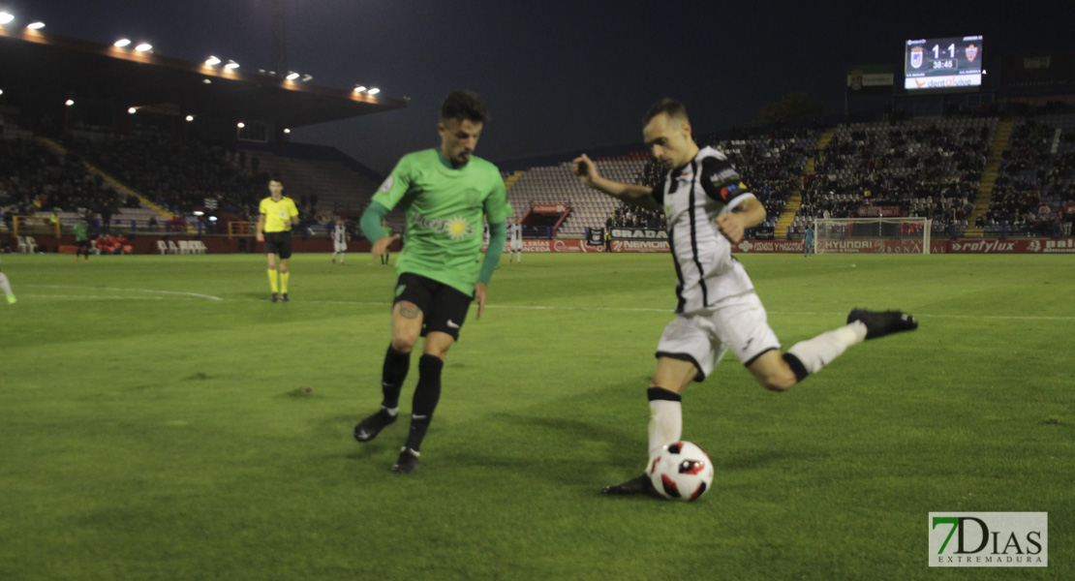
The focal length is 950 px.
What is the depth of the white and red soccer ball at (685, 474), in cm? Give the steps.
Edges: (649, 472), (713, 472)
Actual span ~ 28.6 cm
Span in the image = 713 - 649 = 64 px
Distance = focal length * actual span / span in the image = 950 * 28.6 / 64 = 424.5 cm
